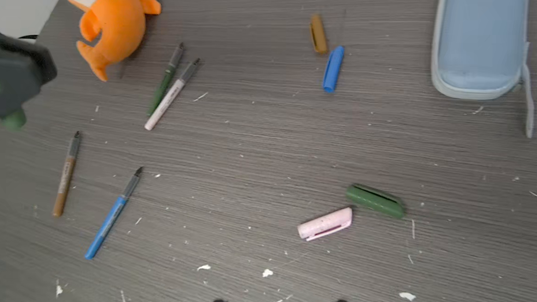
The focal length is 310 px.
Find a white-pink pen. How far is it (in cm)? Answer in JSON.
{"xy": [172, 94], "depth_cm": 44.9}
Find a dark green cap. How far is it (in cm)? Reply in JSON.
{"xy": [376, 201], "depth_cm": 31.2}
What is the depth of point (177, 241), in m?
0.371
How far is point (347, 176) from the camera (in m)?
0.339
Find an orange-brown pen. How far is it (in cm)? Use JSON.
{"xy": [66, 174], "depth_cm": 45.4}
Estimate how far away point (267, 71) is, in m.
0.425
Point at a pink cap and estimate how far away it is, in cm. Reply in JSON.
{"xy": [325, 223], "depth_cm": 31.7}
